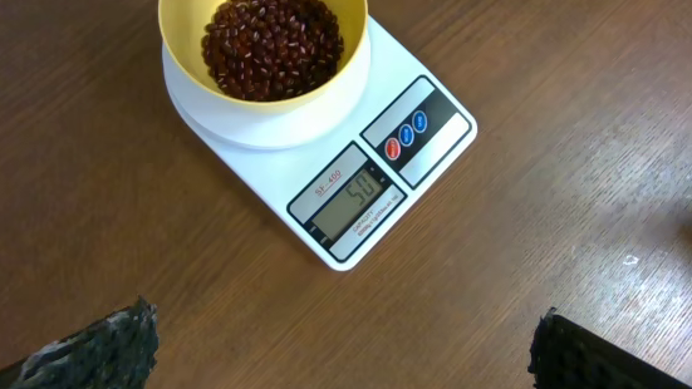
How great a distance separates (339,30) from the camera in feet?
0.898

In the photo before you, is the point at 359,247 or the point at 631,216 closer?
the point at 359,247

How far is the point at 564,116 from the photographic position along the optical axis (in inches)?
12.77

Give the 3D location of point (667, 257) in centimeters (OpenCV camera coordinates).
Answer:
(24.9, 4.9, 31.0)

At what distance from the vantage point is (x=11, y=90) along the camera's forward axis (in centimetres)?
30.5

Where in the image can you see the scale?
(324, 151)

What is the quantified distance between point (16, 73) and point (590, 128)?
448mm

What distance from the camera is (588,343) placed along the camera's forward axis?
7.9 cm

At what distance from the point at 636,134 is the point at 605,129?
2.6 cm

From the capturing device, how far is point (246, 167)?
0.280 meters

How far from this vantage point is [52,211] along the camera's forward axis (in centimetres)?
29.2

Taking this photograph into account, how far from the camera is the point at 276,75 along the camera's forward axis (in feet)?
0.867

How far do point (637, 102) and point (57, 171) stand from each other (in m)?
0.456

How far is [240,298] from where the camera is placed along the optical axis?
0.289 m

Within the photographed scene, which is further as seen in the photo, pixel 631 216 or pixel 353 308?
pixel 631 216

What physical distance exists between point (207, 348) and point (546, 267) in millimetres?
252

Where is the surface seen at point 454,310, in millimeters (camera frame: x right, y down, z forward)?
(78, 84, 295)

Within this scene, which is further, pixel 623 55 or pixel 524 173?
pixel 623 55
